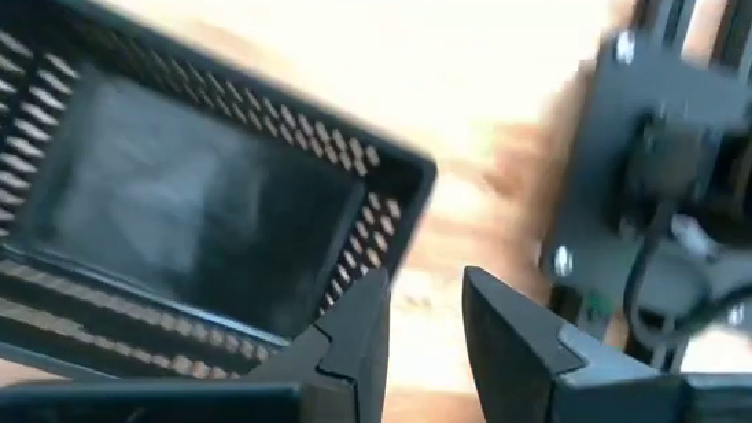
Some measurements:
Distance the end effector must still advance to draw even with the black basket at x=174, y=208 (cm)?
9.3

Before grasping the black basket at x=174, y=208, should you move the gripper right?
no

